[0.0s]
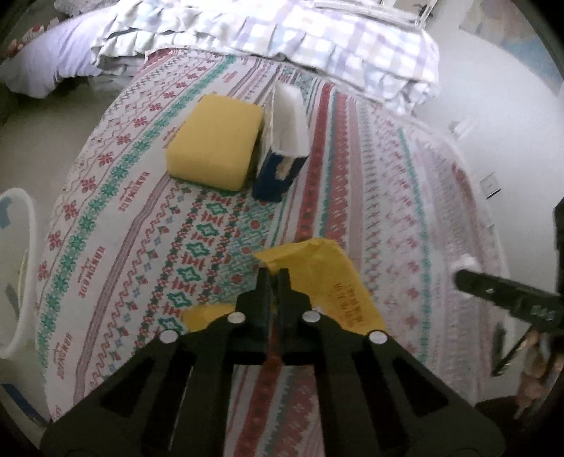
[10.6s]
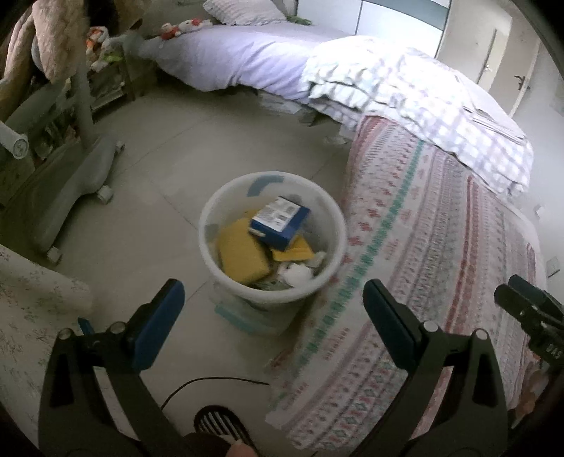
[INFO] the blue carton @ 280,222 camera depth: 287 mm
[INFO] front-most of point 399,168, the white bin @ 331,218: the white bin @ 331,218
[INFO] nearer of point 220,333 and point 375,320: point 375,320
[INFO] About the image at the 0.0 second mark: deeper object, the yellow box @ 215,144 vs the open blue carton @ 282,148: the yellow box
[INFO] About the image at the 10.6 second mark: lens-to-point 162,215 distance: 615 mm
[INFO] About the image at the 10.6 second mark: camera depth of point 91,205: 605 mm
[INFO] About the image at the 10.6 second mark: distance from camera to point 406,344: 60 mm
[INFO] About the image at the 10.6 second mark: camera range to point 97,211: 595 mm
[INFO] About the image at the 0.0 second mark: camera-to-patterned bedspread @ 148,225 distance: 134 mm
